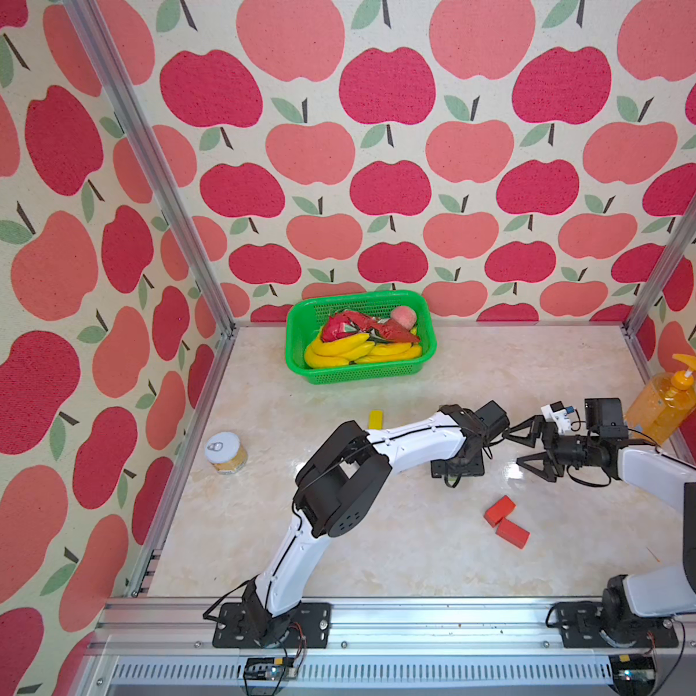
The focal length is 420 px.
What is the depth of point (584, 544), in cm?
85.1
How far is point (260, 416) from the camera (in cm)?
103.7
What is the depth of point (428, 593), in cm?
79.4
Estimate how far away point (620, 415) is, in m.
0.750
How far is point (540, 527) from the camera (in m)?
0.866
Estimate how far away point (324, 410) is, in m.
1.058
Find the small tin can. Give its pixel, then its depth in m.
(224, 450), 0.918 m
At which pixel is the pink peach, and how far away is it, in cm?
(406, 315), 115.6 cm
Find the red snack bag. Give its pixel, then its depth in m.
(350, 323), 1.101 m
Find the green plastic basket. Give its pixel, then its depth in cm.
(307, 314), 115.3 cm
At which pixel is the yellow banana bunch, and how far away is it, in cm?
(347, 350), 106.4 cm
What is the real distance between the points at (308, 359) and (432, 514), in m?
0.506
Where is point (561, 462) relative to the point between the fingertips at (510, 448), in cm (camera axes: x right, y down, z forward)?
7.9, 1.2, -7.5
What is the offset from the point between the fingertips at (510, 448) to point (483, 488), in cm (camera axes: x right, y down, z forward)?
-4.9, 9.4, 3.7
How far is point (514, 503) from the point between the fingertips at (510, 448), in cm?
11.6
